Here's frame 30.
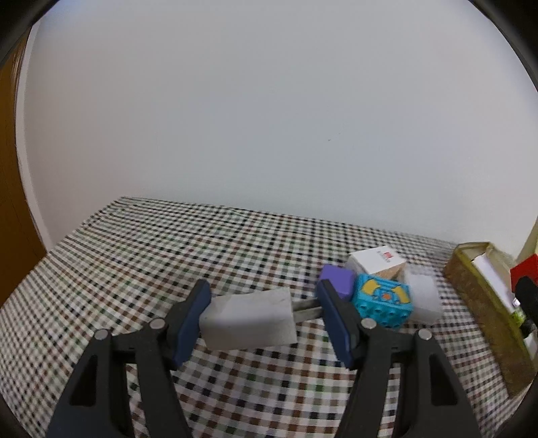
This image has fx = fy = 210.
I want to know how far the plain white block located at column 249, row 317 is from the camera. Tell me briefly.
Looks like 8.9 cm.

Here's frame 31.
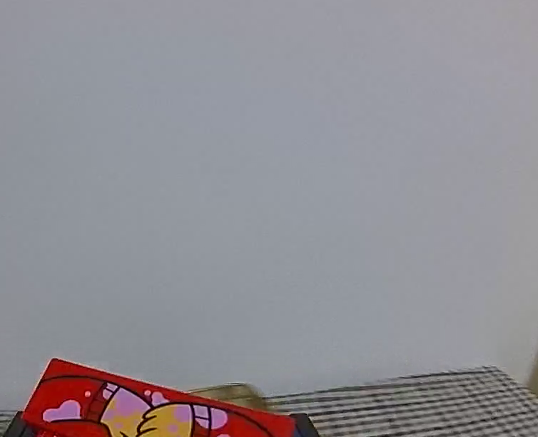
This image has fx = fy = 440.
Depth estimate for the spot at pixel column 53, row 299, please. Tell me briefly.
Around 37.1 cm.

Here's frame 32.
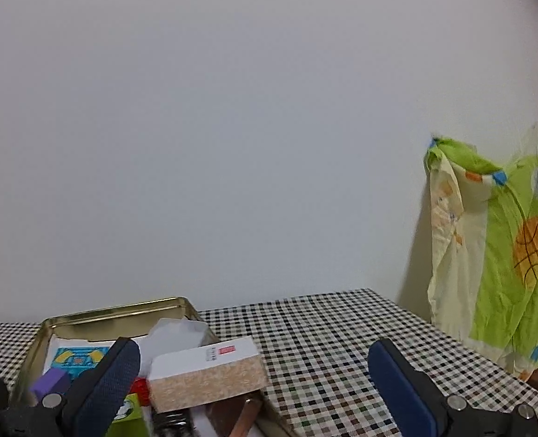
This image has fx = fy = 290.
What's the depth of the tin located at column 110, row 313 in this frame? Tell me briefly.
About 29.9 cm.

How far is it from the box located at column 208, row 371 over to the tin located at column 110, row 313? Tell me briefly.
Close to 22.1 cm.

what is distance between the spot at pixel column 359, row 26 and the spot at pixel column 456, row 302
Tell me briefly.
The distance is about 53.4 cm.

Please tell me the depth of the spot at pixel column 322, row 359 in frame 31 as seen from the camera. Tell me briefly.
Approximately 42.7 cm.

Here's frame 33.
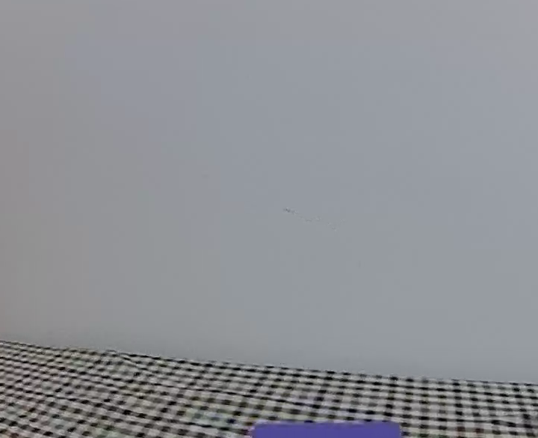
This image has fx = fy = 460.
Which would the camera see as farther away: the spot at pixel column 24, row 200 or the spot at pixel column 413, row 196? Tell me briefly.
The spot at pixel column 24, row 200 lies farther out.

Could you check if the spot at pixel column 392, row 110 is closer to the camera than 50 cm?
Yes

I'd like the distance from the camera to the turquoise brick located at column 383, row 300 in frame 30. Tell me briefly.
About 16.1 cm.

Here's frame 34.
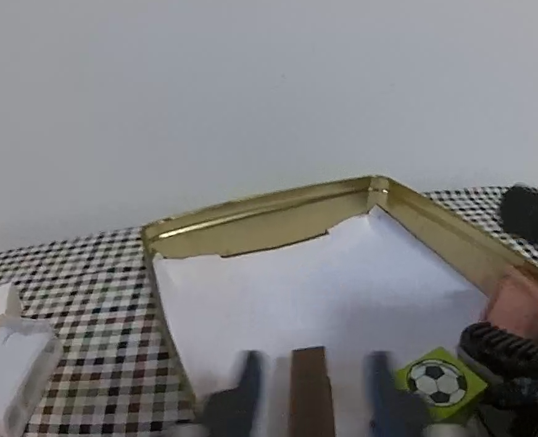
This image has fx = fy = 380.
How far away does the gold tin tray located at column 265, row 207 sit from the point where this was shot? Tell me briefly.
It's 25.9 cm away.

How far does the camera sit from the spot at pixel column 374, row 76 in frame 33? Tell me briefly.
Close to 35.1 cm.

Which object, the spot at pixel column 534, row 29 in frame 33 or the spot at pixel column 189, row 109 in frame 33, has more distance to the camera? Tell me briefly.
The spot at pixel column 189, row 109 in frame 33 is further.

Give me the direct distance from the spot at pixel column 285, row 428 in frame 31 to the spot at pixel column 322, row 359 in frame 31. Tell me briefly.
About 34.1 cm.

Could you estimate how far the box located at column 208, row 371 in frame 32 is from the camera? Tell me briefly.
Close to 14.9 cm.

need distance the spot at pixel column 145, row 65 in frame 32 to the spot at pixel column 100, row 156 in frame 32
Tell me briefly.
roughly 14.8 cm

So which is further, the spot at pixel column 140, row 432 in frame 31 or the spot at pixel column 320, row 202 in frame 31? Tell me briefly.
It's the spot at pixel column 320, row 202 in frame 31.

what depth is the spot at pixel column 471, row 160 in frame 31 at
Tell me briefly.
I'd estimate 43.1 cm.

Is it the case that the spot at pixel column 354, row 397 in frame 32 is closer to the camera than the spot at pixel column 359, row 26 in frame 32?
Yes

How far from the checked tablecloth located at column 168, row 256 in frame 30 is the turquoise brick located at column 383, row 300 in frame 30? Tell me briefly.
Looks like 24.9 cm.

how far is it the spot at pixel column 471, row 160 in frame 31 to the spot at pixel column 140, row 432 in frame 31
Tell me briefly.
approx 43.8 cm

